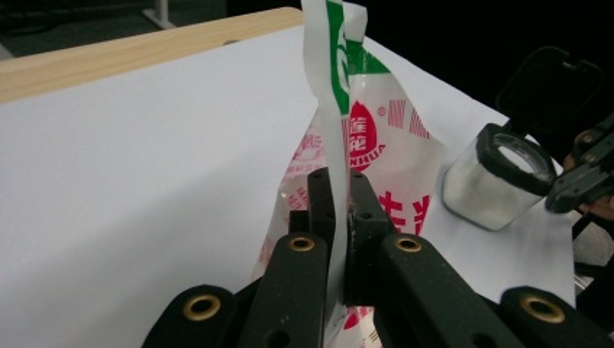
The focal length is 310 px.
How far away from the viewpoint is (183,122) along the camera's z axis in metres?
0.32

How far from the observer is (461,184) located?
325 millimetres

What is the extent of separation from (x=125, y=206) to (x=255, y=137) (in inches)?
5.59

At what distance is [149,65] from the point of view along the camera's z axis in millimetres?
394

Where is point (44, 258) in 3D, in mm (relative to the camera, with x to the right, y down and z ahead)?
(-167, 54, 198)

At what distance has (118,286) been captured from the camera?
20.0 centimetres

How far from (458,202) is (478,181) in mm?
34

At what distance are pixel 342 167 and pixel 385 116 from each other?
2.87 inches

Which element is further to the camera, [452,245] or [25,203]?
[452,245]

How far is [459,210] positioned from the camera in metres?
0.34

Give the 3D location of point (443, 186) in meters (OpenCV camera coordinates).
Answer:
(0.157, 0.015, 0.355)

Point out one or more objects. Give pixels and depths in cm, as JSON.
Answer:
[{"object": "bag", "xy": [394, 145], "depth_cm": 14.8}]

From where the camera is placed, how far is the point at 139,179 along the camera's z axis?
0.26 metres

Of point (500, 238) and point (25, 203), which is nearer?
point (25, 203)

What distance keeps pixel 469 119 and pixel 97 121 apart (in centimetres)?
50.7

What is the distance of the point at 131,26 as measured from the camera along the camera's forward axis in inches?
64.37

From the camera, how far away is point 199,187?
10.62 inches

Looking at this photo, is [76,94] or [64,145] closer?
[64,145]
